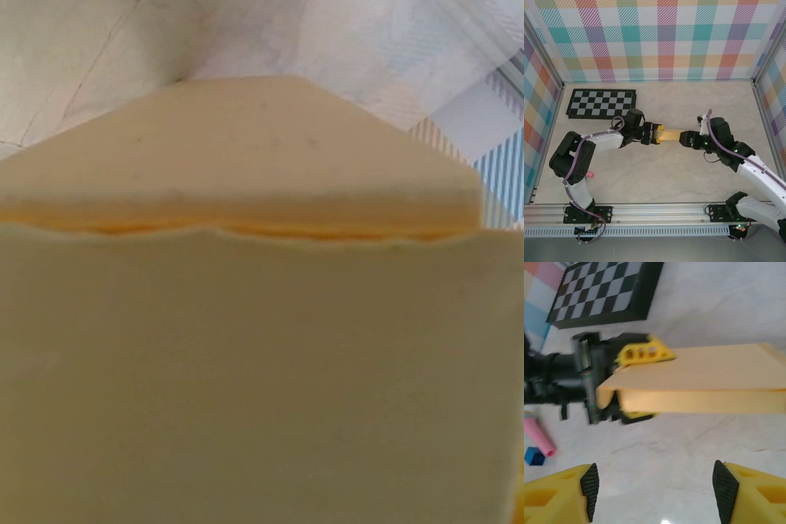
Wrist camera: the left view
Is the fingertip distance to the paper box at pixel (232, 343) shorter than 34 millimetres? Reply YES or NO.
NO.
